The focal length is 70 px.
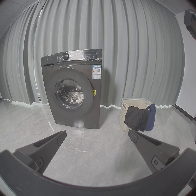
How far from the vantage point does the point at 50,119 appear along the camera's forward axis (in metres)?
0.86

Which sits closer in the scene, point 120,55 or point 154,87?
point 120,55

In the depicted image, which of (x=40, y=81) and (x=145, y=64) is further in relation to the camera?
(x=40, y=81)

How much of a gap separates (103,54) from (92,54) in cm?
60.5

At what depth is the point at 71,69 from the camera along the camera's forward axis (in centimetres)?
47.5

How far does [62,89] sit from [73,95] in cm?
14.0

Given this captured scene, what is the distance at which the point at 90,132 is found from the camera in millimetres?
746

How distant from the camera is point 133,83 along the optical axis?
105.0 cm

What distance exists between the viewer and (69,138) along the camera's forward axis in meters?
0.64

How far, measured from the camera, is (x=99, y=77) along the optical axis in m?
0.53

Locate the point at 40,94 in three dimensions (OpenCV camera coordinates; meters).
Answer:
(-1.201, -0.068, 1.126)

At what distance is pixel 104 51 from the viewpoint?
0.93 meters

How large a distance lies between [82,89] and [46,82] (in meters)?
0.39

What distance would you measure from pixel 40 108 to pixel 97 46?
5.143ft

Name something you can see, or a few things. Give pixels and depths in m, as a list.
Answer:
- washing machine [76,86]: 0.631 m

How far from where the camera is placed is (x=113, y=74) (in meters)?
1.03

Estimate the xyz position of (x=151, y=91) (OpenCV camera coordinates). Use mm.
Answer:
(1140, -127, 1183)

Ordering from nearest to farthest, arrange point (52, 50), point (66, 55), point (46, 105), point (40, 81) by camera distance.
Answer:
point (66, 55) → point (52, 50) → point (40, 81) → point (46, 105)
